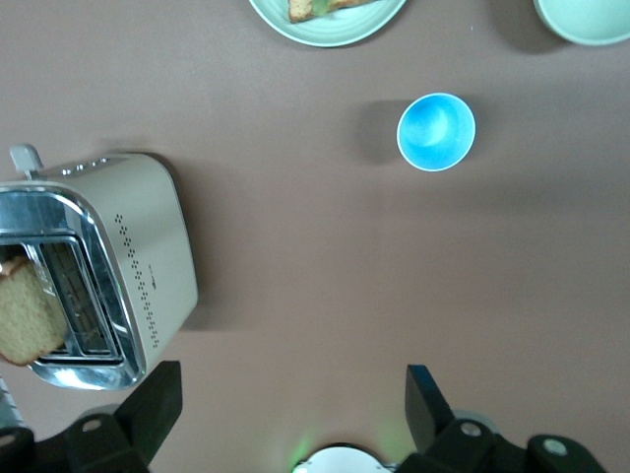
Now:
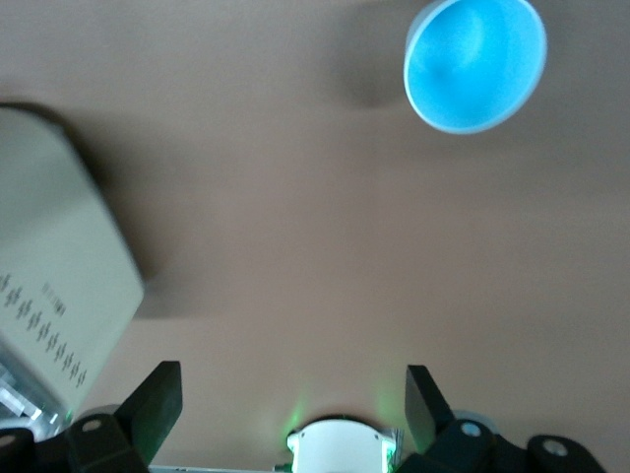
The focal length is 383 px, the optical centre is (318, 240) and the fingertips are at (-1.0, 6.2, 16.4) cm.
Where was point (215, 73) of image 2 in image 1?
[277, 139]
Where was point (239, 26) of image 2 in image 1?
[297, 111]
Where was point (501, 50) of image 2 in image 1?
[456, 129]
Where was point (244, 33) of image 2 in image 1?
[300, 116]
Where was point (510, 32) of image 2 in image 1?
[459, 118]
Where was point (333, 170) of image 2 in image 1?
[350, 209]
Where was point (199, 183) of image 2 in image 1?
[254, 216]
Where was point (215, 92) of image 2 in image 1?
[275, 151]
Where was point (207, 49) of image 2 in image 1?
[275, 124]
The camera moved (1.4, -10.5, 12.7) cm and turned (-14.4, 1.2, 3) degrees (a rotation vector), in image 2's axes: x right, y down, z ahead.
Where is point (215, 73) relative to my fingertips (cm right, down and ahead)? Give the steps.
Same point in image 1: (277, 139)
Lens distortion: small
Corrected for the turn = (277, 139) rotated by (14.4, -1.2, -3) degrees = (255, 29)
Shift in y = 29 - 73 = -44 px
Pixels from centre = 29 - 240 = -211 px
Depth = (focal length * move down - pixels from centre * move ahead) / shift = (383 * (-10.5) - (-211) * 12.7) / (-44) = (-4021.5 - (-2679.7)) / (-44) = -1341.8 / (-44) = 30.5 cm
Right of the camera = (x - centre x) * depth / focal length = (215 - 318) * 30.5 / 383 = -8.2 cm
Down from the camera = (y - centre y) * depth / focal length = (73 - 240) * 30.5 / 383 = -13.3 cm
From the fingertips = (right, down, depth) - fingertips = (-8.2, -13.3, 30.5) - (-1.0, 6.2, 16.4) = (-7.2, -19.5, 14.1) cm
Between the fingers? no
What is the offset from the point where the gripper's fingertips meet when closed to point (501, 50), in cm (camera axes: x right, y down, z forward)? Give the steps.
Same point in image 1: (456, 129)
Lens distortion: small
Corrected for the turn = (456, 129) rotated by (14.4, -1.2, -3) degrees = (453, 7)
Shift in x = 453 - 501 = -48 px
Pixels from centre = 453 - 318 = 135 px
Depth = (focal length * move right - pixels from centre * move ahead) / shift = (383 * 1.4 - 135 * 12.7) / (-48) = (536.2 - 1714.5) / (-48) = -1178.3 / (-48) = 24.5 cm
Right of the camera ≈ 11.8 cm
Down from the camera ≈ -12.4 cm
From the fingertips = (right, down, depth) - fingertips = (11.8, -12.4, 24.5) - (-1.0, 6.2, 16.4) = (12.8, -18.6, 8.1) cm
Between the fingers? no
